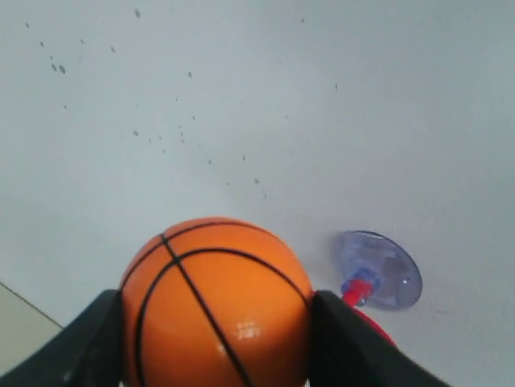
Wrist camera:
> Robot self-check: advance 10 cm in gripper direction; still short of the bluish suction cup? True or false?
false
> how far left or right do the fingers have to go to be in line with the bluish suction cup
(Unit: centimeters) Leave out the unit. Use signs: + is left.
-6.7
